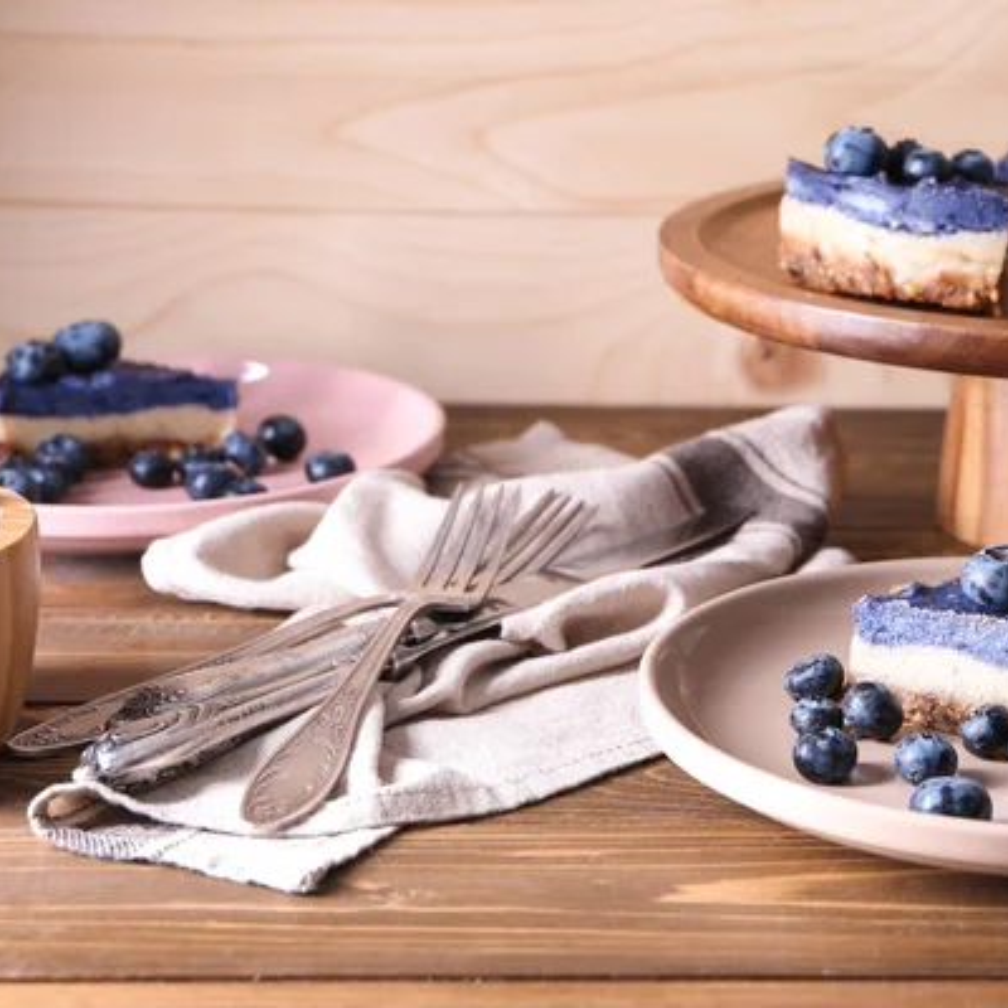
between point (89, 23) and the silver fork @ (298, 676) which is further from camera
(A) the silver fork @ (298, 676) (B) point (89, 23)
(B)

What is the distance between the camera and the linen napkin?
(A) 57.3 cm (B) 86.5 cm
(B)

Depth of point (618, 23) from the viewer?
(A) 65.0 cm (B) 118.8 cm
(B)

How far is point (540, 333) from me, looking through this camera?
(A) 123.7 cm (B) 277.5 cm (C) 415.8 cm (D) 185.3 cm
(A)

Check whether the distance from the camera to point (580, 784) exceeds 100 cm.
(A) Yes (B) No
(B)

Not the pixel distance, the real one: how far is the silver fork @ (298, 676) from point (89, 23)?
(A) 74.2 cm (B) 43.1 cm
(B)

